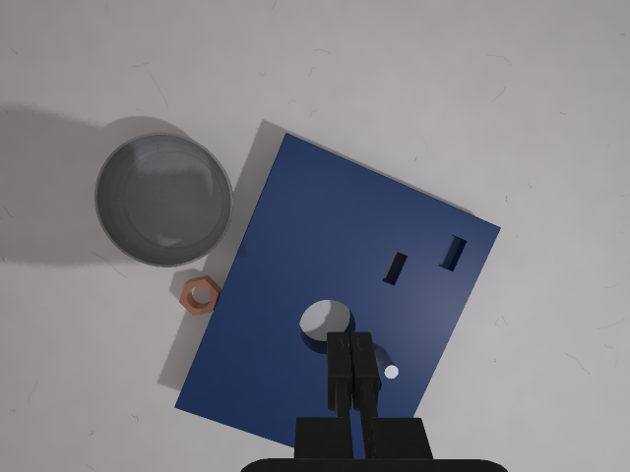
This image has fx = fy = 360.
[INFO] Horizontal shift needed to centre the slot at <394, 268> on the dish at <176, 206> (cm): 12.7 cm
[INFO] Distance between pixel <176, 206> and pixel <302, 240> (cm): 7.3 cm
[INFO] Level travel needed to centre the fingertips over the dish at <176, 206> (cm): 9.9 cm
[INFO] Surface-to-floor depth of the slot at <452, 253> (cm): 0.7 cm
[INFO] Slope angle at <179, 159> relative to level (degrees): 0 degrees
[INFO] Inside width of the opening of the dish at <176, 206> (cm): 6.6 cm
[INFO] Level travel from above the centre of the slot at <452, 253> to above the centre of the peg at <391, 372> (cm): 6.9 cm
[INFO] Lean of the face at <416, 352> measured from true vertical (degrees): 90 degrees
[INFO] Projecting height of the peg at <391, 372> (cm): 2.2 cm
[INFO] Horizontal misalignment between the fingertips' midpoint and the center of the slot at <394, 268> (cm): 4.0 cm
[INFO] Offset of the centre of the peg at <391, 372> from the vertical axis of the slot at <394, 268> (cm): 4.9 cm
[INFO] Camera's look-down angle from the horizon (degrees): 82 degrees
